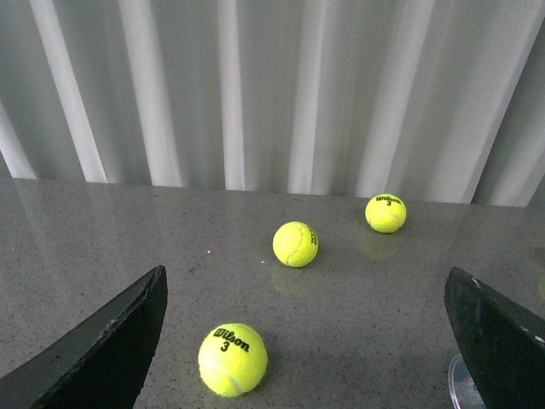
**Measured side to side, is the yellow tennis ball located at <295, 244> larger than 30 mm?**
yes

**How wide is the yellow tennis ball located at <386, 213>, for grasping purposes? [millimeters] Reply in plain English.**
That'd be about 66 mm.

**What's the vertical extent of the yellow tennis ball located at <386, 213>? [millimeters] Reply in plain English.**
It's 63 mm tall.

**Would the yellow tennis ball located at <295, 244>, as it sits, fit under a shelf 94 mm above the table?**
yes

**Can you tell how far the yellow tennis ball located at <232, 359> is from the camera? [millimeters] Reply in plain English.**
Looks like 314 mm.

